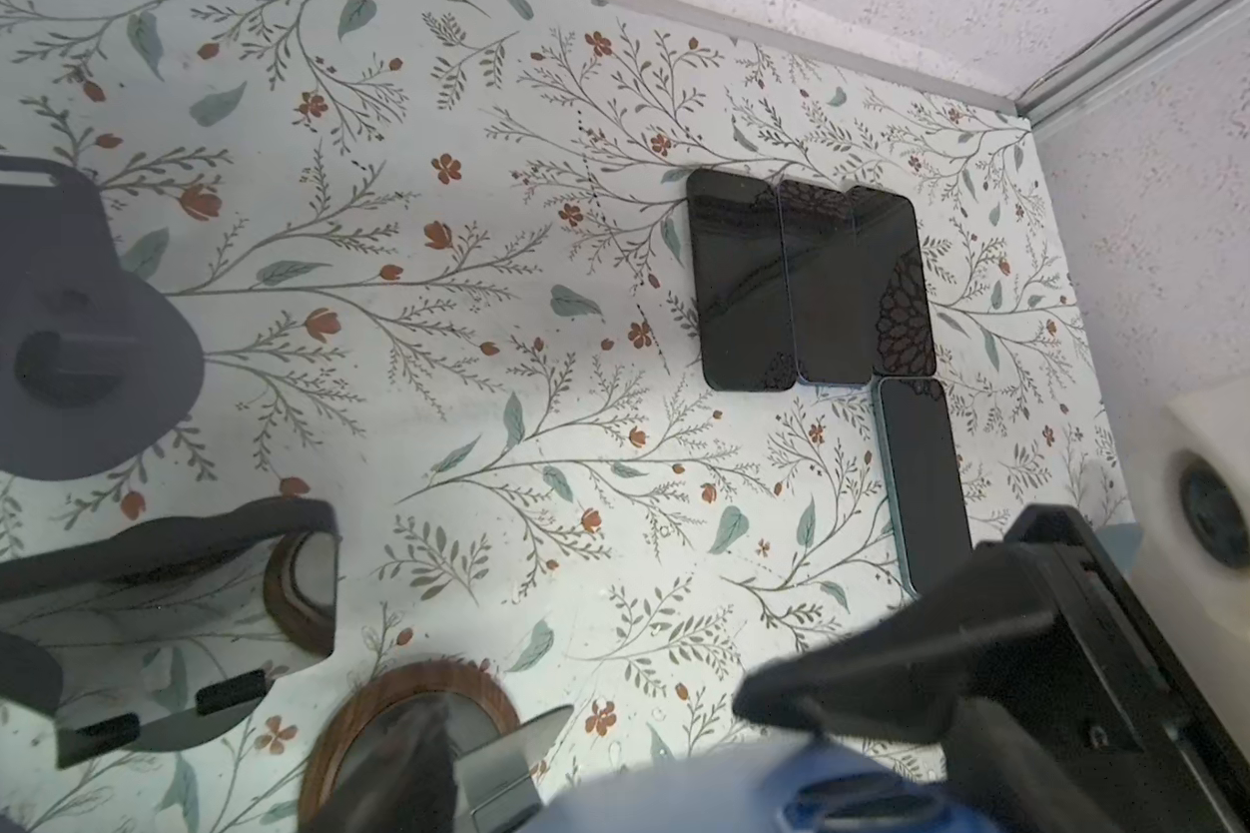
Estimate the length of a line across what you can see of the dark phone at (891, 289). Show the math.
Actual size ≈ 14.3 cm
Opposite edges: (878, 190), (903, 376)
Size in the image = √((903 − 878)² + (376 − 190)²) = 188 px
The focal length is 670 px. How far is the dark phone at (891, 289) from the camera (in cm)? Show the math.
Depth = focal length × actual size / size in the image = 670 × 14.3 / 188 = 51.0 cm
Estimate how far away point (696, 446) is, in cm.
40.7
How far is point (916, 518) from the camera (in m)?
0.47
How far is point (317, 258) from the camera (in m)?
0.33
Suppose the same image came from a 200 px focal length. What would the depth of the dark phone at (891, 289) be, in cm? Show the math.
Depth = focal length × actual size / size in the image = 200 × 14.3 / 188 = 15.2 cm
